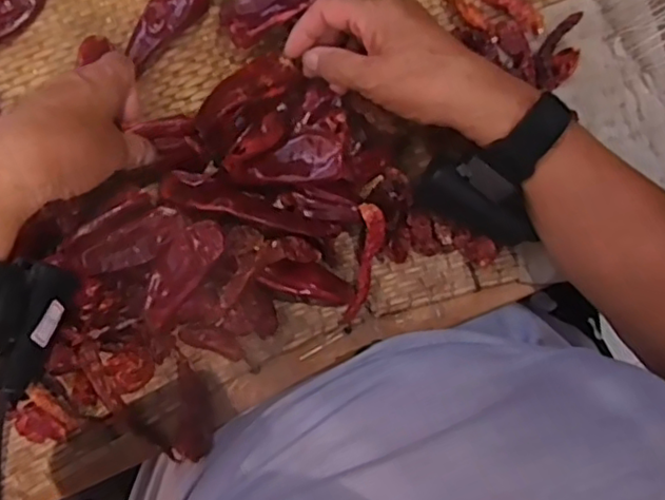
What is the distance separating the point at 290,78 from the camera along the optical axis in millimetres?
443

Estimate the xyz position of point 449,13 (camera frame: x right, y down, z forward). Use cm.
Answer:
(8.4, -17.1, 47.2)

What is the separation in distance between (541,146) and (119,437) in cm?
29.3

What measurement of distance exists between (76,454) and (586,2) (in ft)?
1.42

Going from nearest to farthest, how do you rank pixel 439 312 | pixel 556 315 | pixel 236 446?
1. pixel 236 446
2. pixel 439 312
3. pixel 556 315

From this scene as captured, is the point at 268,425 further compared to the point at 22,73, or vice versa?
the point at 22,73

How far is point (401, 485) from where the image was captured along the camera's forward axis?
27.4 cm

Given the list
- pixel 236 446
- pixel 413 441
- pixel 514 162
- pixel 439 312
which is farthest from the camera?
pixel 439 312

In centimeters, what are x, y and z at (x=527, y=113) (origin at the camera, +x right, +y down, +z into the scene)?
(10.8, -7.6, 36.9)

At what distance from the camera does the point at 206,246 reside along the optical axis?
1.229 ft

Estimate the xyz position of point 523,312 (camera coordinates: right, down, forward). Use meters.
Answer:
(0.123, 0.040, 0.434)

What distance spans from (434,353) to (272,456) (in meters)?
0.10

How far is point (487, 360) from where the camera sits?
33.0 cm

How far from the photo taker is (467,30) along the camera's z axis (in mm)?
460

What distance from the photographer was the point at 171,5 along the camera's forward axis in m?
0.44

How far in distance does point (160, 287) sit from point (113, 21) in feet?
0.69

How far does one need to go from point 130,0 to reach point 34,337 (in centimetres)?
25.7

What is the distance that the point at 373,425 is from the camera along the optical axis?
0.30 meters

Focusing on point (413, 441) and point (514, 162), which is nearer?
point (413, 441)

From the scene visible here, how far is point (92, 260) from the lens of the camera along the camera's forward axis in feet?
1.24

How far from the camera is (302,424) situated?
31.9 centimetres

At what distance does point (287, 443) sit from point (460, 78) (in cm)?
22.1

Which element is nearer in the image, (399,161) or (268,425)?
(268,425)
